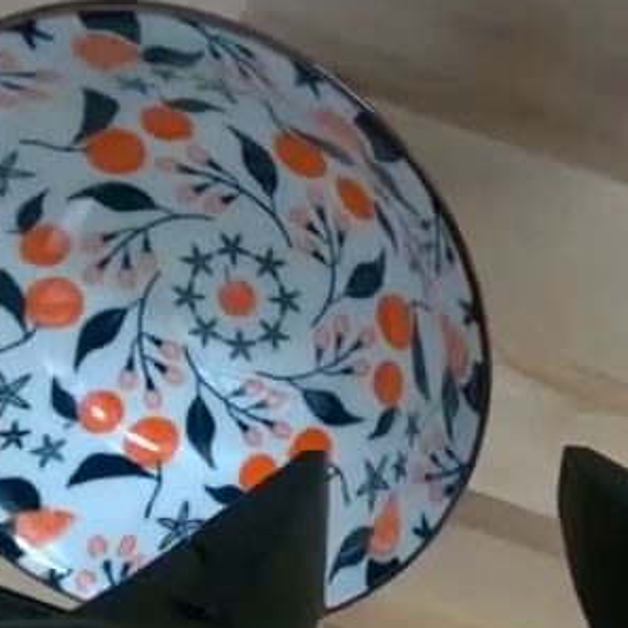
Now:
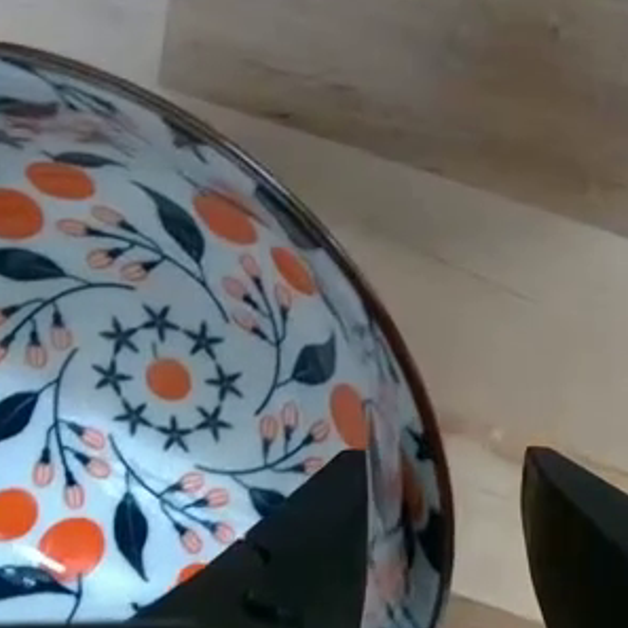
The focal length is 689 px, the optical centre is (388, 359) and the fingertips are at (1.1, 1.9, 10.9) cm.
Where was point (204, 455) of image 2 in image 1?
[264, 363]
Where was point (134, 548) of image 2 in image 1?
[203, 442]
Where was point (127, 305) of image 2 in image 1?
[206, 233]
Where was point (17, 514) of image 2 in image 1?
[107, 411]
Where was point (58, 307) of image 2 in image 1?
[147, 235]
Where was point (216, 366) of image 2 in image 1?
[279, 286]
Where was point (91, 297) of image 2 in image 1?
[176, 226]
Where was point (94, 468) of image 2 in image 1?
[170, 375]
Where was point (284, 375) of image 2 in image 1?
[337, 292]
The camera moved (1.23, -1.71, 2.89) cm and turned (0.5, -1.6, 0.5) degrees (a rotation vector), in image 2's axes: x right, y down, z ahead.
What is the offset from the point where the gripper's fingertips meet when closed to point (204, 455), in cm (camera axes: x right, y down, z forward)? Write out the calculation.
Match in image 1: (264, 363)
Lens distortion: small
Corrected for the turn = (264, 363) rotated by (-0.5, 1.6, -0.5) degrees = (284, 370)
Shift in y = 370 - 455 = -85 px
Pixels from centre = 370 - 359 = 11 px
Depth = (focal length * move down - pixels from centre * move ahead) / shift = (689 * (-1.71) - 11 * 2.89) / (-85) = (-1178.19 - 31.79) / (-85) = -1209.98 / (-85) = 14.2 cm
Right of the camera = (x - centre x) * depth / focal length = (204 - 388) * 14.2 / 689 = -3.8 cm
Down from the camera = (y - centre y) * depth / focal length = (455 - 359) * 14.2 / 689 = 2.0 cm
Offset = (right, down, depth) - fingertips = (-3.8, 2.0, 14.2) - (1.1, 1.9, 10.9) = (-4.9, 0.1, 3.3) cm
Between the fingers? no
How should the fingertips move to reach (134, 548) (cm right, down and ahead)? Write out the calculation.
Match in image 1: (203, 442)
Lens distortion: small
Corrected for the turn = (203, 442) rotated by (-0.5, 1.6, -0.5) degrees = (224, 449)
Shift in y = 449 - 548 = -99 px
Pixels from centre = 449 - 359 = 90 px
Depth = (focal length * move down - pixels from centre * move ahead) / shift = (689 * (-1.71) - 90 * 2.89) / (-99) = (-1178.19 - 260.1) / (-99) = -1438.29 / (-99) = 14.5 cm
Right of the camera = (x - centre x) * depth / focal length = (134 - 388) * 14.5 / 689 = -5.3 cm
Down from the camera = (y - centre y) * depth / focal length = (548 - 359) * 14.5 / 689 = 4.0 cm
Offset = (right, down, depth) - fingertips = (-5.3, 4.0, 14.5) - (1.1, 1.9, 10.9) = (-6.4, 2.1, 3.6) cm
Between the fingers? no
